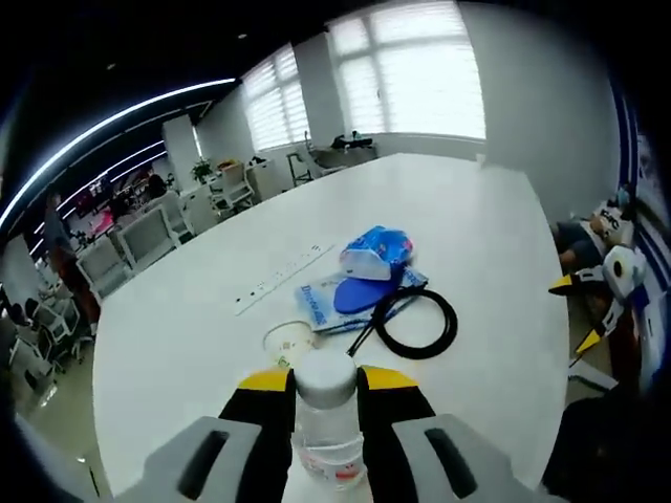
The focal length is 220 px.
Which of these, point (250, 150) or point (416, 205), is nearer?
point (416, 205)

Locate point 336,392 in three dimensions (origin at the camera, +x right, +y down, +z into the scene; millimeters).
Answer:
(2, 60, 94)

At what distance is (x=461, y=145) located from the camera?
163.6 cm

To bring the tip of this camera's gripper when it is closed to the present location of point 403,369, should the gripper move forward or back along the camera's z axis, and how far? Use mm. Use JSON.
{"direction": "forward", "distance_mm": 140}

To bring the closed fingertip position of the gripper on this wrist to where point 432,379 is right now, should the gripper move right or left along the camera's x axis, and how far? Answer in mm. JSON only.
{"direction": "right", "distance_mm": 135}

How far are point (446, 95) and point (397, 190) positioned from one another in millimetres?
1693

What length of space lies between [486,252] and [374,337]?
13.91 inches

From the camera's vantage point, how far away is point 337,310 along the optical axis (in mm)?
361

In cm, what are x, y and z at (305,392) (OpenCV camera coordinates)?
(-1.3, 6.3, 9.8)

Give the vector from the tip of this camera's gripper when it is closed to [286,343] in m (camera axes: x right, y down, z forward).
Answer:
(-0.051, 0.043, 0.132)

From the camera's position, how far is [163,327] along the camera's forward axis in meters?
0.397

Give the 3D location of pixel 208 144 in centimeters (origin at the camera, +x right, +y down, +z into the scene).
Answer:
(-356.3, -355.8, 501.8)

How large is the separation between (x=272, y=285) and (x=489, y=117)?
7.415 feet

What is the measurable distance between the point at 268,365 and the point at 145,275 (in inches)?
28.87

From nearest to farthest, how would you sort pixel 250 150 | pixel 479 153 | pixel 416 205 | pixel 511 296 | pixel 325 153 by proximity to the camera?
pixel 511 296, pixel 416 205, pixel 479 153, pixel 325 153, pixel 250 150

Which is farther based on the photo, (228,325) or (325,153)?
(325,153)

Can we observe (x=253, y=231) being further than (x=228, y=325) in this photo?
Yes

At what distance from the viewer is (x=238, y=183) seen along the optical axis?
106.47 inches

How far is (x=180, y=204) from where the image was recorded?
1896 mm

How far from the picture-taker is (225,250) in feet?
2.141

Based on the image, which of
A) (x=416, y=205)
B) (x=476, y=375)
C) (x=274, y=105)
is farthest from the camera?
(x=274, y=105)

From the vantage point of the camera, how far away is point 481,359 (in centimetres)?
24.1

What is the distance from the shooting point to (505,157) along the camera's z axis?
1.377 meters

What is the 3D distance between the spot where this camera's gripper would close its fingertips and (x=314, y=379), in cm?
2.6

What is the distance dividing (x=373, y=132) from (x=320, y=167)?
2.735 ft

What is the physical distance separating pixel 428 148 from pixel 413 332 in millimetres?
2240

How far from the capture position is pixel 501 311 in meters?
0.294
